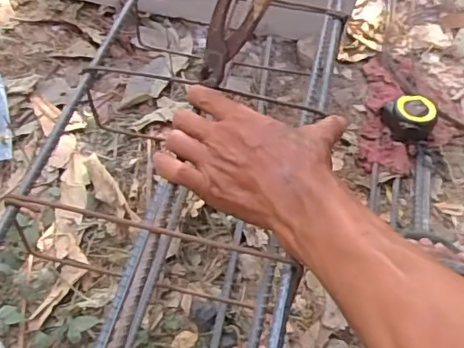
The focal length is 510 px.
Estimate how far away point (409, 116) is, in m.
0.780
